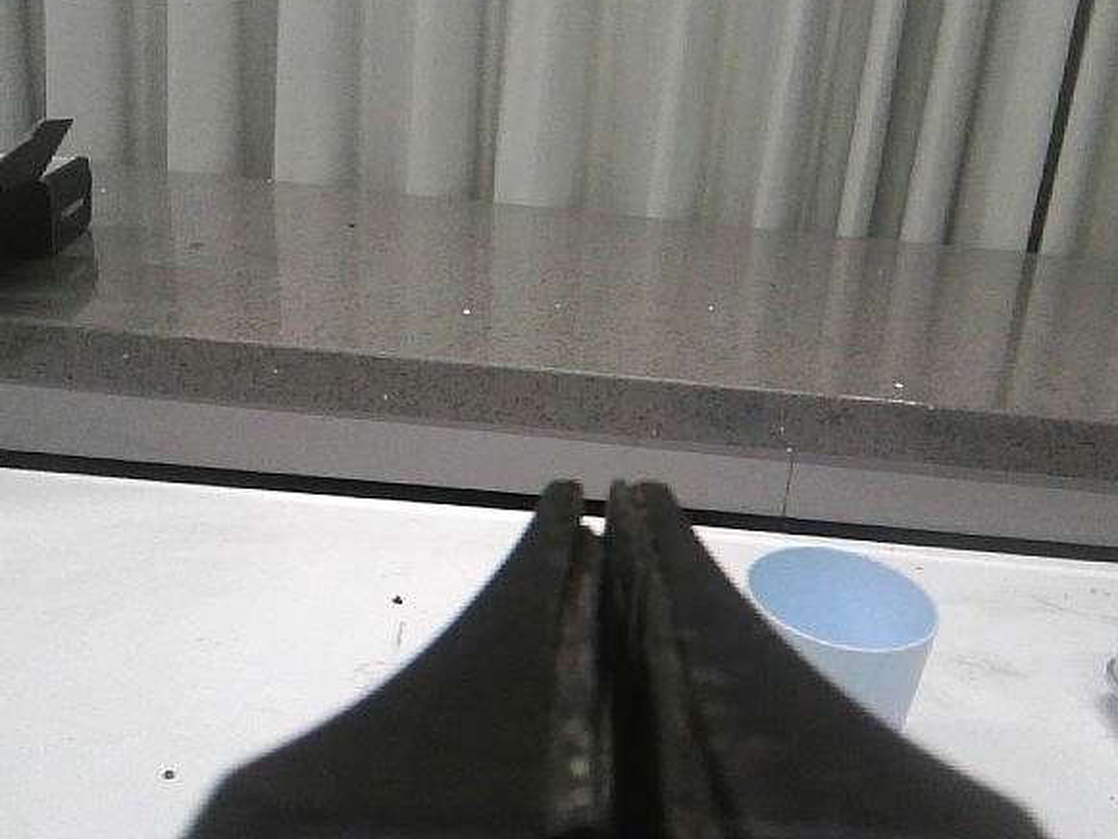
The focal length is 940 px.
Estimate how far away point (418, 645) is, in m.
0.459
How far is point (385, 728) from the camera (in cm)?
6.5
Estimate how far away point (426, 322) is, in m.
0.650
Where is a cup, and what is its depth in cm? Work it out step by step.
Location: (843, 628)
Edge pixels: (772, 550), (922, 671)
Apparent span = sqrt((922 - 772)^2 + (671 - 550)^2) = 193 px
True span ≈ 7.8 cm
Distance = focal length * true span / apparent span = 940 * 7.8 / 193 = 38.0 cm
